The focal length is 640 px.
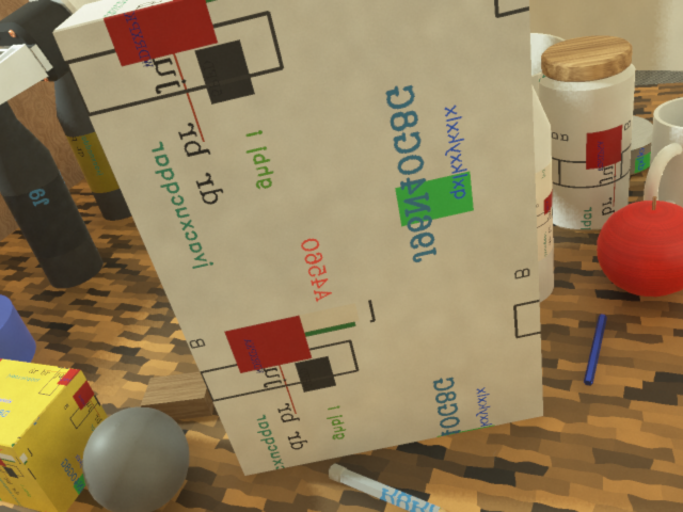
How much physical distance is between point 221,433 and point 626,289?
0.316 metres

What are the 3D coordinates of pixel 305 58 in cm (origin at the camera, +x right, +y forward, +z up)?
(-1.6, 27.8, 8.7)

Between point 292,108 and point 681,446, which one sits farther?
point 681,446

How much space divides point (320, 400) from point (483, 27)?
0.231 meters

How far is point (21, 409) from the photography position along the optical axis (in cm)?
40.9

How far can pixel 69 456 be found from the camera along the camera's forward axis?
1.395 ft

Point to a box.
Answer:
(6, 430)

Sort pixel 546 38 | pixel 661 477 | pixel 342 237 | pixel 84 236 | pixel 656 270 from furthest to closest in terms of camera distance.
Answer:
pixel 546 38 > pixel 84 236 > pixel 656 270 > pixel 661 477 > pixel 342 237

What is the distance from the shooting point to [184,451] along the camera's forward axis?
401mm

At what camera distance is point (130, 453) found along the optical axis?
1.236 ft

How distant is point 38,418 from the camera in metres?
0.400

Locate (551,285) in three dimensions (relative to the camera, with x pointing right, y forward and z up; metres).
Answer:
(0.166, 0.512, -0.023)

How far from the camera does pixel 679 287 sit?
46.3 centimetres

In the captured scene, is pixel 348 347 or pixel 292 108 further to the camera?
pixel 348 347

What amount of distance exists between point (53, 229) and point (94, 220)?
16.7cm

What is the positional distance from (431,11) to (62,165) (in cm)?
81.8

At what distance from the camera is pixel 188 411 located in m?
0.472

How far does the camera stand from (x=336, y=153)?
0.997 ft
